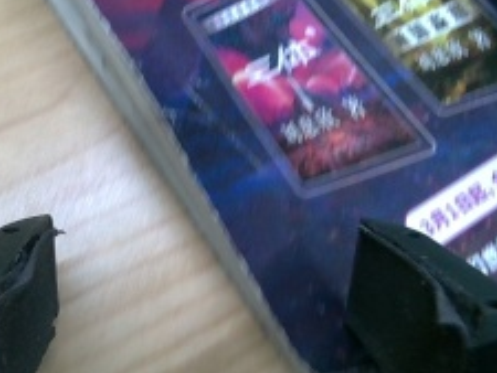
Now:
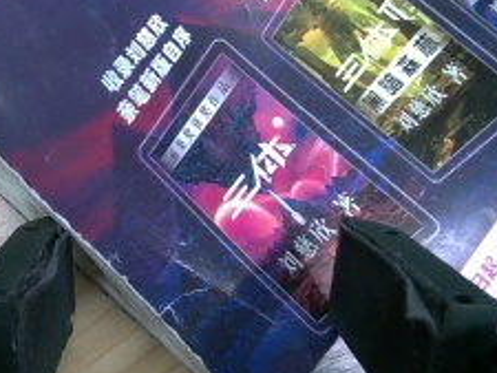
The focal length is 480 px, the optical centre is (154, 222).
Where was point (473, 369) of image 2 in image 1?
on the gripper
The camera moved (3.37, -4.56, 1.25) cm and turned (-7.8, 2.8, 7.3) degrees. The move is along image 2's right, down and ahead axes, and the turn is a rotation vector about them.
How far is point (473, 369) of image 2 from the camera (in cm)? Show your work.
Same point in image 1: it moves with the camera, so can't triangulate
Estimated depth ≈ 6.4 cm
